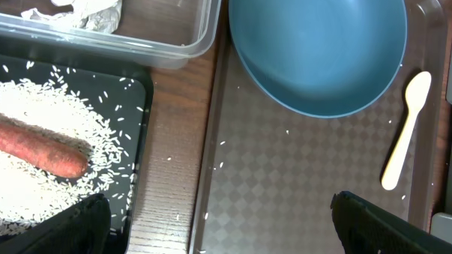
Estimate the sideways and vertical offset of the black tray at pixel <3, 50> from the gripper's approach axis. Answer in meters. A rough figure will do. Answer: You'd move 0.20 m left and 0.03 m up.
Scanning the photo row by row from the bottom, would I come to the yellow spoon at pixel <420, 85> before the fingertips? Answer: No.
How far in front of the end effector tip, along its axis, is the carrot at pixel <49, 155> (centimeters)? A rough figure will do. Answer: About 10 cm, forward only.
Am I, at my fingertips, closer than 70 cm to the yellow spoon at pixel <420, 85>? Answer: yes
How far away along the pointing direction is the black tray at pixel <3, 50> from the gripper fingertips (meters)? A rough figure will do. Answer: Around 0.16 m to go.
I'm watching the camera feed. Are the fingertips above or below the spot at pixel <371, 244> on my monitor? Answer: The fingertips appear above the spot at pixel <371, 244> in the image.
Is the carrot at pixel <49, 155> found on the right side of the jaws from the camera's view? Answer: no
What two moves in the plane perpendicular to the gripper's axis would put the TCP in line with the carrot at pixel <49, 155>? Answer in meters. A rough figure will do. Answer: Shift 0.15 m left and 0.05 m down.
